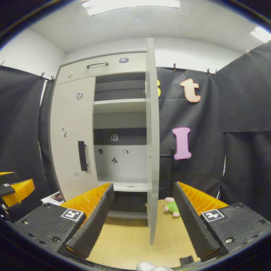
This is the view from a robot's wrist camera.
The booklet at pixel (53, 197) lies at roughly 25 inches from the camera.
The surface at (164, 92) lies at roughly 41 inches from the camera.
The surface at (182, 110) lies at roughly 40 inches from the camera.
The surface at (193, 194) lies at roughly 4 inches from the camera.
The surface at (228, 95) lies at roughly 33 inches from the camera.
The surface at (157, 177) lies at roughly 9 inches from the camera.
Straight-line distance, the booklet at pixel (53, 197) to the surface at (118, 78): 39 inches.
